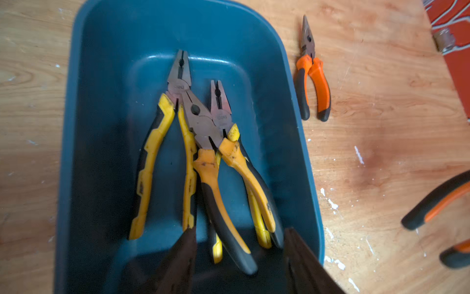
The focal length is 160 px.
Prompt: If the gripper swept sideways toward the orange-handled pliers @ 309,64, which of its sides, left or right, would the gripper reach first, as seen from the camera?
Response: left

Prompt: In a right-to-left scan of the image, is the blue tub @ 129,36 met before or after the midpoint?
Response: after

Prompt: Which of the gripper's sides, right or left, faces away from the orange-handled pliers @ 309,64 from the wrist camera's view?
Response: left

